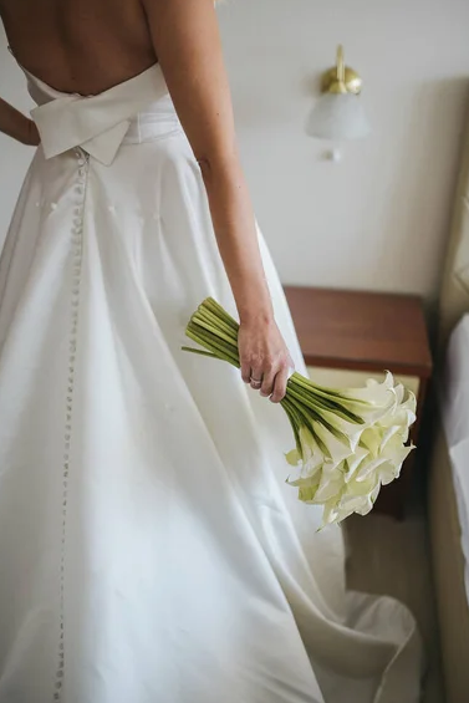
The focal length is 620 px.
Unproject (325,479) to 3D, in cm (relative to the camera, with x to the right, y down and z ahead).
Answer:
(14, 20, 95)

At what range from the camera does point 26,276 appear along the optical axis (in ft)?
3.47

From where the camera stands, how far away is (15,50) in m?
0.97

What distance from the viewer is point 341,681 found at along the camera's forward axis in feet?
4.15

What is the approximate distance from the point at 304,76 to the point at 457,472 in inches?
41.5

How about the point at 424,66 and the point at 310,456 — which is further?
the point at 424,66

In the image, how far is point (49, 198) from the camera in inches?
40.5

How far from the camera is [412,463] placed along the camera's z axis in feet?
5.45

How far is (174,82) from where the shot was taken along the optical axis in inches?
32.5

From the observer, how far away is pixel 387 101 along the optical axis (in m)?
1.62

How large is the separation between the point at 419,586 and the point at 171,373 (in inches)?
37.4

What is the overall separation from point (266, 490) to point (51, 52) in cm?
78

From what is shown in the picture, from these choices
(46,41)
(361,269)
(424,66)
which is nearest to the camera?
(46,41)

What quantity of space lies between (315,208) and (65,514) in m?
1.16

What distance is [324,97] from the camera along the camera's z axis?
153 cm

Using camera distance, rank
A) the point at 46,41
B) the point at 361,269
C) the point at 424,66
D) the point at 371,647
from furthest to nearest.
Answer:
the point at 361,269, the point at 424,66, the point at 371,647, the point at 46,41

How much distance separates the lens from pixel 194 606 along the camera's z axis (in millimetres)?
1044

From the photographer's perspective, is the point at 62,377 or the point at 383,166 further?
the point at 383,166

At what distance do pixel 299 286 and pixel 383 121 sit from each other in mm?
531

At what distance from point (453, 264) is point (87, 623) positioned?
4.19 feet

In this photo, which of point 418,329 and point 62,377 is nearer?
point 62,377

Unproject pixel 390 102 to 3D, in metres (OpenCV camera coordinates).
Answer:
(0.40, -0.65, 1.62)

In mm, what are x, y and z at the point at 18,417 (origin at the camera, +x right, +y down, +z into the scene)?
(-351, 107, 1013)
